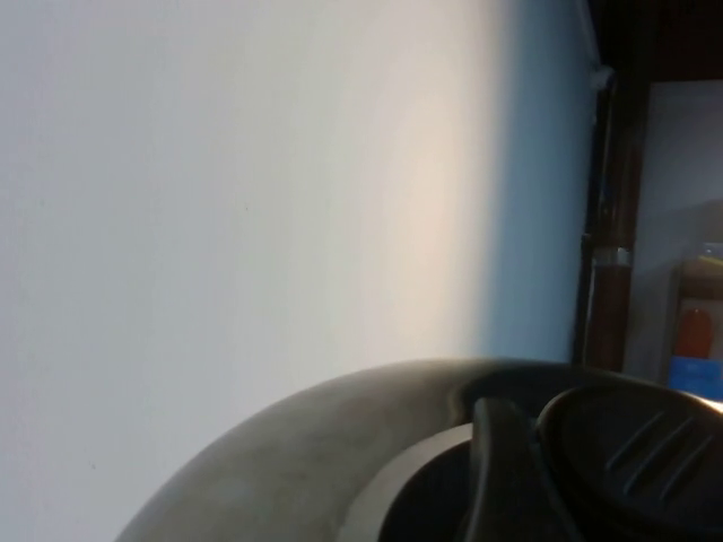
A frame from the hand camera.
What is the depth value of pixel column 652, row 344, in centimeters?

roughly 100.5 cm

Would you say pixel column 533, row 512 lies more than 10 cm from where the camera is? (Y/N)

N

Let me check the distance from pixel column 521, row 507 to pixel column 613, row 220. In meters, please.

roughly 1.000 m

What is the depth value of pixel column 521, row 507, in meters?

roughly 0.079 m

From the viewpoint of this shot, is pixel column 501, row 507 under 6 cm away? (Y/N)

N

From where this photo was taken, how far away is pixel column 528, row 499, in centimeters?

roughly 8.1 cm

